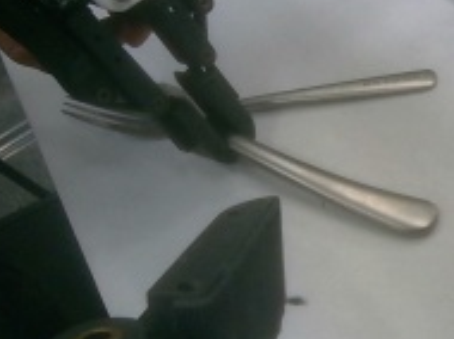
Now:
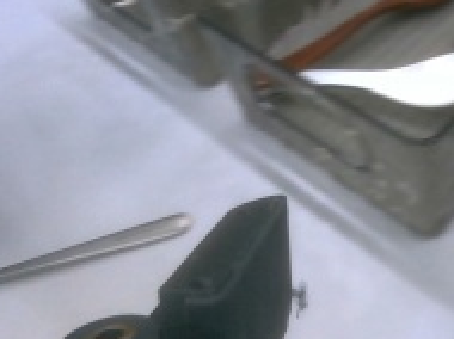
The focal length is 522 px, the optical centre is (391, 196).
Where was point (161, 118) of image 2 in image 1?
out of view
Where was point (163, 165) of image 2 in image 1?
[406, 25]
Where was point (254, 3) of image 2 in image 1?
out of view
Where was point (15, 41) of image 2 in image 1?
out of view
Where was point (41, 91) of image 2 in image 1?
out of view
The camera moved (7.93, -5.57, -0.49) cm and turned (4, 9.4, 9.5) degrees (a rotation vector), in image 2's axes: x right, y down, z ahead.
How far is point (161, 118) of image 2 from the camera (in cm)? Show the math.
Match in image 1: out of view, so can't triangulate
Estimated depth ≈ 32.9 cm
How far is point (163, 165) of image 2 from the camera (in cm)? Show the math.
Match in image 1: (406, 25)
Lens distortion: small
Without the rotation = (406, 25) rotated by (-4, -9.4, -9.5) degrees = (295, 69)
Parallax in x = 295 − 163 = 132 px
Pixels from centre = 295 − 391 = -96 px
Depth = (focal length × move right − pixels from centre × move ahead) / parallax = (522 × 7.93 − (-96) × (-0.49)) / 132 = (4139.46 − 47.04) / 132 = 4092.42 / 132 = 31.0 cm
